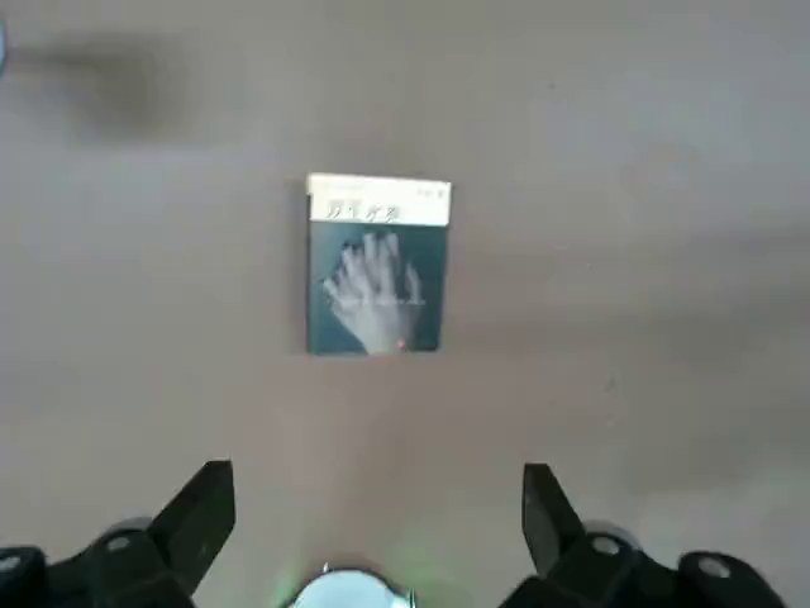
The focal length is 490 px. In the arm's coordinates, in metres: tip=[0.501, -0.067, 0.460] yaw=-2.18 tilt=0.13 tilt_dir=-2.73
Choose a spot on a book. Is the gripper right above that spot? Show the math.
Book: at (377, 266)
Where the gripper would land: (364, 282)
Gap right in the image ≈ 0.017 m
Gap up in the image ≈ 0.018 m
Image right, in the arm's axes = (cos(yaw), sin(yaw)) = (cos(-2.18), sin(-2.18)) = (-0.572, -0.820)
Image up, in the arm's axes = (-sin(yaw), cos(yaw)) = (0.820, -0.572)
Move = gap right × image right + gap up × image up = 0.017 × (-0.572, -0.820) + 0.018 × (0.820, -0.572) = (0.005, -0.024) m
New position = tip + move = (0.501, -0.067) + (0.005, -0.024) = (0.506, -0.091) m
Distance to move = √(0.005² + (-0.024)²) = 0.025 m
Lined up (within 0.02 m)? 0.025 ≥ 0.02, so no
